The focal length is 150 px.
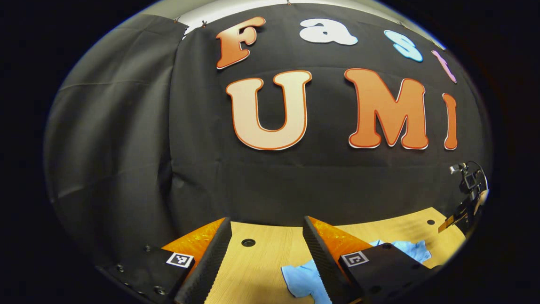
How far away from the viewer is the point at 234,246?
1.467 ft

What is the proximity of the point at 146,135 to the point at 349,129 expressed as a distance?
750mm

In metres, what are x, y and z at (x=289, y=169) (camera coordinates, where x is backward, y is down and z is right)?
(-0.537, 0.072, 0.071)

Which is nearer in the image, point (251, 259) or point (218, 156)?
point (251, 259)

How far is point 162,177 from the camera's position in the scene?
0.49 meters

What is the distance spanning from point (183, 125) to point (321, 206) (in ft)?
2.23

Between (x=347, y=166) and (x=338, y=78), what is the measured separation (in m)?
0.35

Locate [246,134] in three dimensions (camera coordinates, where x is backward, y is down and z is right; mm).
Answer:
(-565, -75, -88)

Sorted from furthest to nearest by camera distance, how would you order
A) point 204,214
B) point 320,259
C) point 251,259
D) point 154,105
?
point 204,214 > point 154,105 > point 251,259 > point 320,259

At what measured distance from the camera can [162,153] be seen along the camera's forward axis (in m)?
0.51

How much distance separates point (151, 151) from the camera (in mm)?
460

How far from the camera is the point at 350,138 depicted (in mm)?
444

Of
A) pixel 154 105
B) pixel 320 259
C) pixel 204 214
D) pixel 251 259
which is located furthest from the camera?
pixel 204 214

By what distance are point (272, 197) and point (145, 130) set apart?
60.8 centimetres

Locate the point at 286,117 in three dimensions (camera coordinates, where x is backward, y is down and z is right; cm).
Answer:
(-50.8, -13.5, 5.8)

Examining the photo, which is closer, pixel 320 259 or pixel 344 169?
pixel 320 259

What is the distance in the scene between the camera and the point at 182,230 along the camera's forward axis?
21.06 inches

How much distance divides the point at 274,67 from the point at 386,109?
0.45 meters

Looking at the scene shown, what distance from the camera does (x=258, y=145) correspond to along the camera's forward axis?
1.822ft

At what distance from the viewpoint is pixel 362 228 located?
43.5 cm

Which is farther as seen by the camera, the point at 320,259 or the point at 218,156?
the point at 218,156

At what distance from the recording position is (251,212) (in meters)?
0.62

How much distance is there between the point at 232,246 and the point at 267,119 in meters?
0.56
